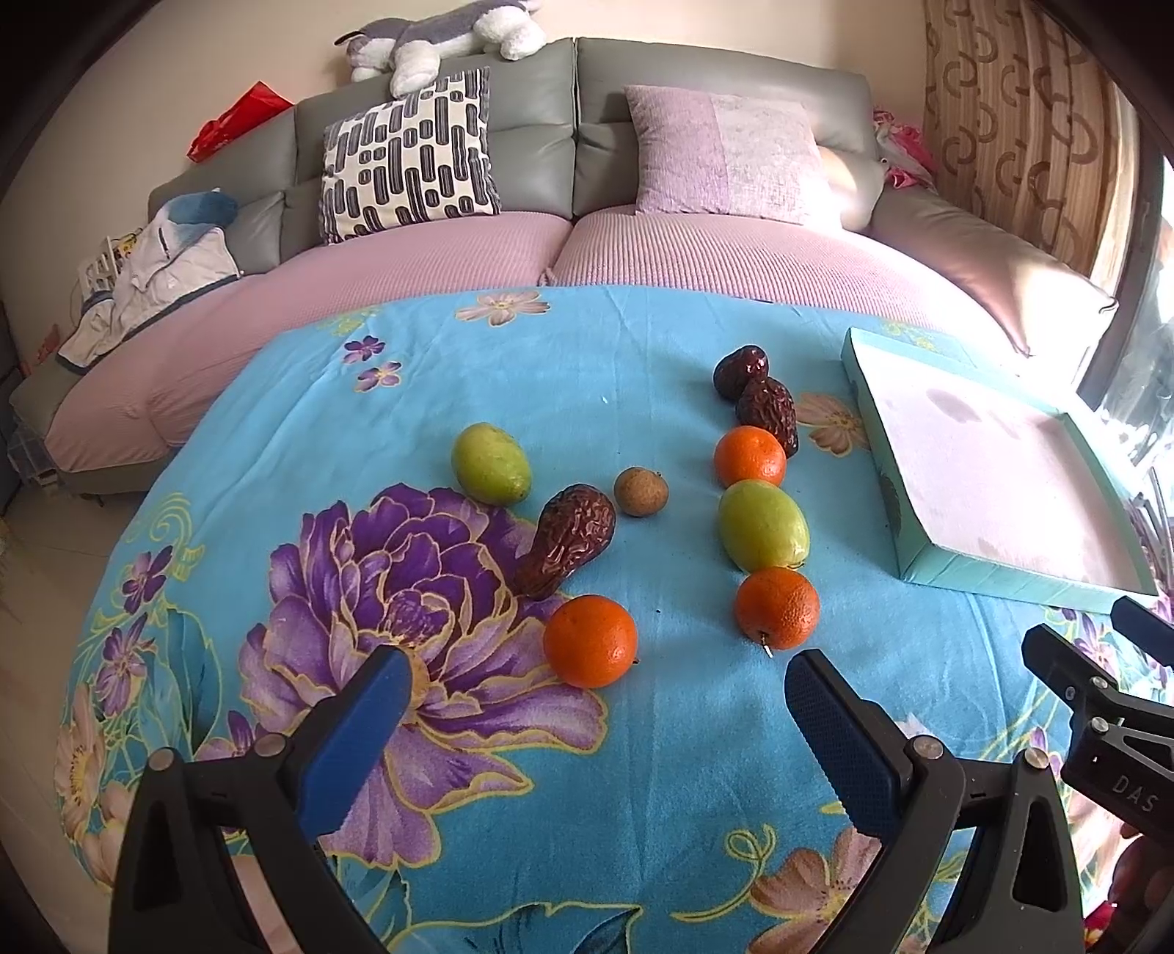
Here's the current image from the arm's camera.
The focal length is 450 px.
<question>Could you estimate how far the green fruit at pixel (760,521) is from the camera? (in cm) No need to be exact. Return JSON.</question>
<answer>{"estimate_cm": 18}</answer>
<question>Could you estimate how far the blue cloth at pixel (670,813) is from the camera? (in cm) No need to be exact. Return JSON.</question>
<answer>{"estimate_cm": 13}</answer>
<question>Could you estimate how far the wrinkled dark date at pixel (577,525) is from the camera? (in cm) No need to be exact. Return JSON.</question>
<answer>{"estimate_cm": 19}</answer>
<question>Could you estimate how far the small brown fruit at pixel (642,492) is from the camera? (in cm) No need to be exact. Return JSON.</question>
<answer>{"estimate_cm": 21}</answer>
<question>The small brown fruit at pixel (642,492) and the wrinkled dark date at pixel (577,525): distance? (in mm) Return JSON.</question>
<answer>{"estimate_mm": 41}</answer>
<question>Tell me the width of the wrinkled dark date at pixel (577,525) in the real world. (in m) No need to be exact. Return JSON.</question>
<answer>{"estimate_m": 0.03}</answer>
